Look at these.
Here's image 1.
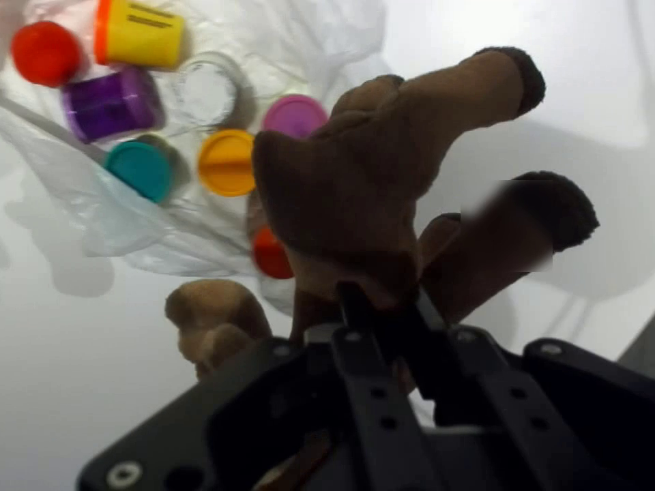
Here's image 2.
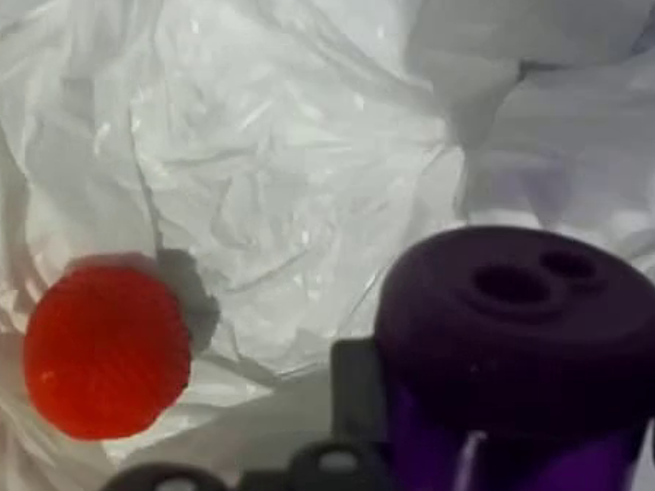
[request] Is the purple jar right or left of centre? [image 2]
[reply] Right
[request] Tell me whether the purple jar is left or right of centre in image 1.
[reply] Left
